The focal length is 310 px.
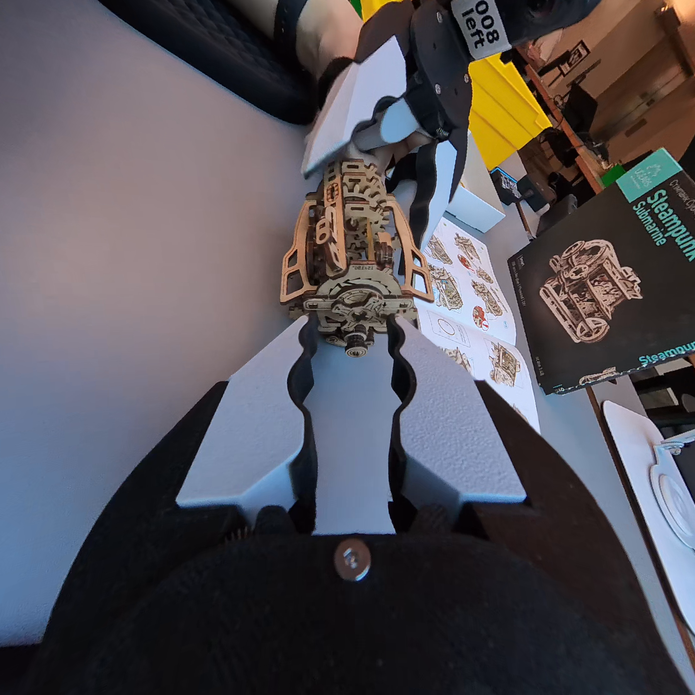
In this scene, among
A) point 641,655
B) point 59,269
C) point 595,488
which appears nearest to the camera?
point 641,655

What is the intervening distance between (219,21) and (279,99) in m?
0.072

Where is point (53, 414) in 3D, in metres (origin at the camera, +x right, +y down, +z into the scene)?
(-0.108, 0.025, 0.119)

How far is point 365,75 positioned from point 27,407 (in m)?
0.212

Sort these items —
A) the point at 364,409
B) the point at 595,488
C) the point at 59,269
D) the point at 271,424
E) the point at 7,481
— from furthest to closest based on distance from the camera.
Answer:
the point at 595,488 > the point at 364,409 > the point at 59,269 > the point at 7,481 > the point at 271,424

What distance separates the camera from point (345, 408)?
7.28 inches

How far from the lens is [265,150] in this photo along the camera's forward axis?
0.809ft

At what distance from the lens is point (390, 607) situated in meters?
0.045

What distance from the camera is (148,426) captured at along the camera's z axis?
0.132 metres

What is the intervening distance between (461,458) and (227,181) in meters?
0.225

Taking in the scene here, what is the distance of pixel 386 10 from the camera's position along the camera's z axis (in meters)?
0.168

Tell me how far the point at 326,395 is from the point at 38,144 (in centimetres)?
19.1

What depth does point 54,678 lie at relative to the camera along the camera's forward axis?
0.044 metres

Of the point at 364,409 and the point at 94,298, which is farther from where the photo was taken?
the point at 364,409

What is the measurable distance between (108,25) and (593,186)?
2.234 metres

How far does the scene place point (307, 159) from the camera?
157 mm

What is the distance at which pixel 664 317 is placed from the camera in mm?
240

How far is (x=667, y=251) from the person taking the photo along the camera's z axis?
252 mm

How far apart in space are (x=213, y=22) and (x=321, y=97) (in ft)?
0.435

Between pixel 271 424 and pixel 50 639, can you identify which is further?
pixel 271 424

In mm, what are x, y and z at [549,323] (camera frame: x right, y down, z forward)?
(219, -25, 328)

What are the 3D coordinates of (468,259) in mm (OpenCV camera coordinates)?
(139, -100, 350)

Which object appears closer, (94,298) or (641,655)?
(641,655)
